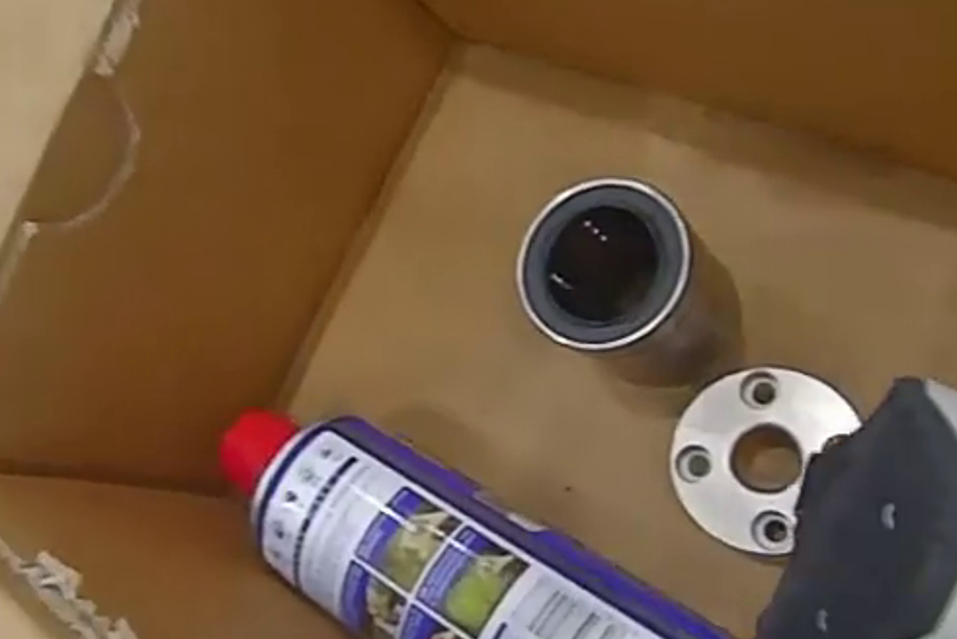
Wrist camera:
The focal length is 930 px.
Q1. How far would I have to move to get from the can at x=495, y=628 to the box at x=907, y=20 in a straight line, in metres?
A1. That's roughly 0.187 m.

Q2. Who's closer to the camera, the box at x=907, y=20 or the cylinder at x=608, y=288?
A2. The box is closer.

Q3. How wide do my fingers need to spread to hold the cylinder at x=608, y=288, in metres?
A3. About 0.047 m, judging by the image.

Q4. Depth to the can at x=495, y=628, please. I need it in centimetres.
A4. Roughly 26.8 cm from the viewpoint.

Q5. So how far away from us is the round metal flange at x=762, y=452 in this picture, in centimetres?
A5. Approximately 28.8 cm.

